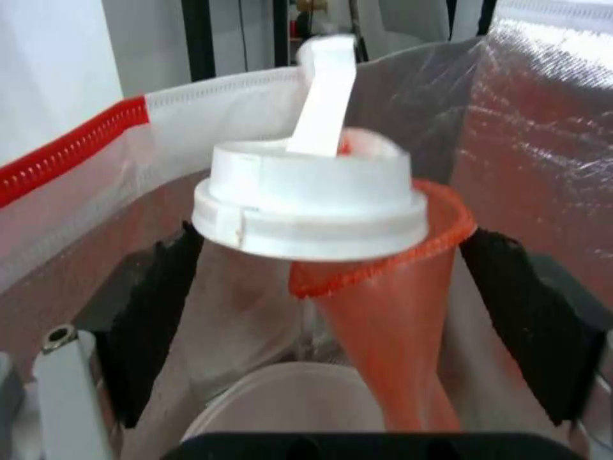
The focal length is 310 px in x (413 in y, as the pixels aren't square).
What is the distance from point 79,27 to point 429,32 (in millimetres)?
1256

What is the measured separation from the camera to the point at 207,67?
66.2cm

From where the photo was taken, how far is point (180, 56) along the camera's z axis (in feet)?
2.30

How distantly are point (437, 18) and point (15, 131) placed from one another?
1.41 meters

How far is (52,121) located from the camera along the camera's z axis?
25.44 inches

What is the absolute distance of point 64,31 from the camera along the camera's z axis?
559mm

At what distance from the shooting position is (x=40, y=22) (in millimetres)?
565

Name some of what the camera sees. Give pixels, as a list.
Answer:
- red cup (389, 306)

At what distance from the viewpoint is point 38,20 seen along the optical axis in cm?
56.4

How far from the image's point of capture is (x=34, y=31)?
0.58 m

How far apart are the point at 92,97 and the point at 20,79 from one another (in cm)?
17.9

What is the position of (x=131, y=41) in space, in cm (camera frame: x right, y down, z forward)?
(-33.8, -27.3, 58.2)

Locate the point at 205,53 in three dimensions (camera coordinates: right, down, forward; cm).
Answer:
(-21.8, -28.2, 64.8)

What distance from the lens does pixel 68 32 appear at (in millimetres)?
558
